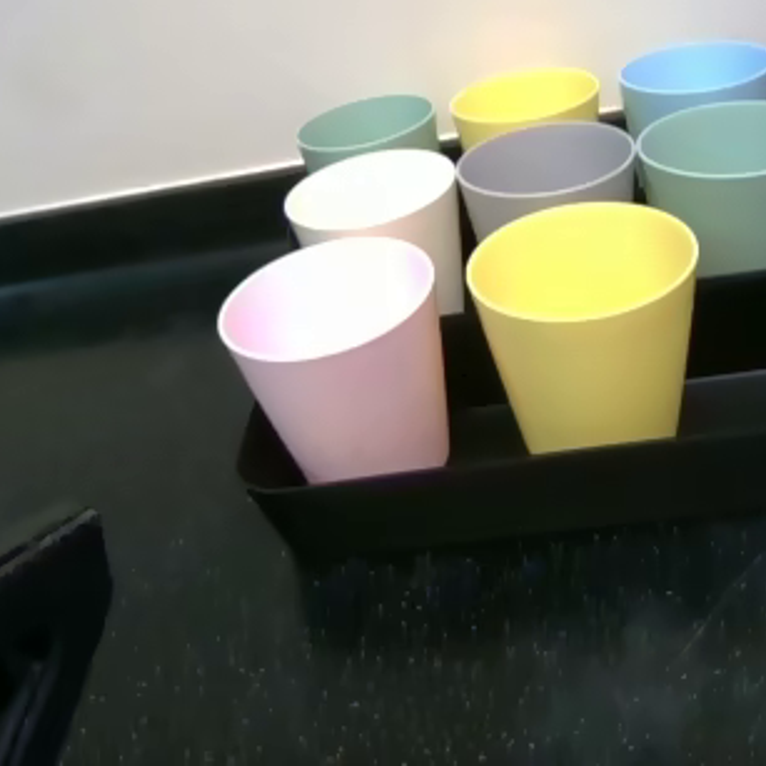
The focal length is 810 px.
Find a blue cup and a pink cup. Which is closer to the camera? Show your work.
Blue cup: pixel (674, 71), depth ≈ 41.3 cm
Pink cup: pixel (330, 315), depth ≈ 31.1 cm
Depths: 31.1 < 41.3
Closer: pink cup
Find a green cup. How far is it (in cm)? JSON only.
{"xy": [762, 200], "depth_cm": 31.8}
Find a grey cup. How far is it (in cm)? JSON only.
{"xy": [547, 165], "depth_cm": 39.5}
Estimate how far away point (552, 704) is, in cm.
23.7
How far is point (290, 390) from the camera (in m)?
0.262
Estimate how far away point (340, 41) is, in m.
0.495
